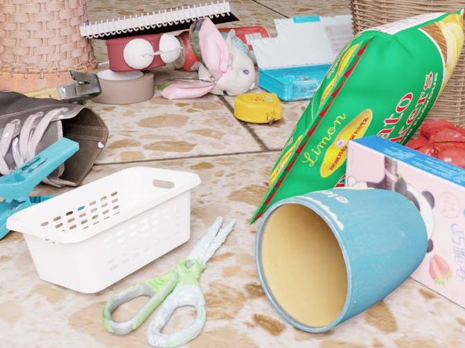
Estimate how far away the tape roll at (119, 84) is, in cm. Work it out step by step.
Endpoints: (100, 86), (153, 88)
Actual size ≈ 7.5 cm
Size in the image = √((153 - 100)² + (88 - 86)²) = 53 px
Focal length ≈ 640 px
Depth = focal length × actual size / size in the image = 640 × 7.5 / 53 = 90.6 cm
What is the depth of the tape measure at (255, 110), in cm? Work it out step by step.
Endpoints: (233, 108), (282, 109)
Actual size ≈ 6.2 cm
Size in the image = √((282 - 233)² + (109 - 108)²) = 49 px
Depth = focal length × actual size / size in the image = 640 × 6.2 / 49 = 81.0 cm
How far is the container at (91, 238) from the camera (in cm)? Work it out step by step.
Endpoints: (29, 251), (200, 181)
Actual size ≈ 13.7 cm
Size in the image = √((200 - 29)² + (251 - 181)²) = 185 px
Depth = focal length × actual size / size in the image = 640 × 13.7 / 185 = 47.4 cm
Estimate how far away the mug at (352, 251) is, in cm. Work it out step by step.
Endpoints: (255, 248), (428, 248)
Actual size ≈ 12.1 cm
Size in the image = 428 - 255 = 173 px
Depth = focal length × actual size / size in the image = 640 × 12.1 / 173 = 44.8 cm
